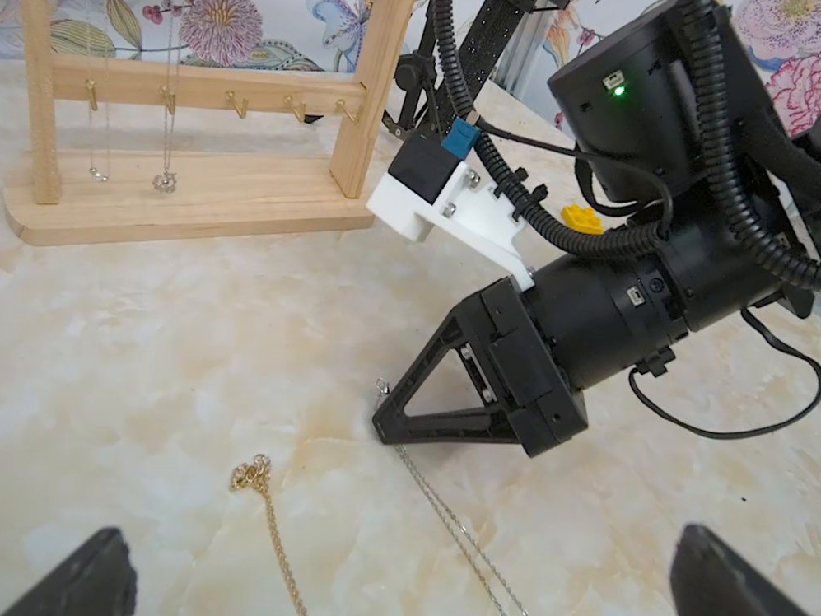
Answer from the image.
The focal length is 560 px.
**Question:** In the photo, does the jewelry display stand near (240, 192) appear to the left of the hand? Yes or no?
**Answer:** Yes

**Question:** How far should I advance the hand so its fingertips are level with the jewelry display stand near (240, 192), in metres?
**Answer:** Approximately 0.32 m

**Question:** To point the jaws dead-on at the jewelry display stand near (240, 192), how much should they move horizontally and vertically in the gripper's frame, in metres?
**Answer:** Left: 0.12 m, down: 0.06 m

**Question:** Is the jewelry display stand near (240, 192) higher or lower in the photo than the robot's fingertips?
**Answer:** Higher

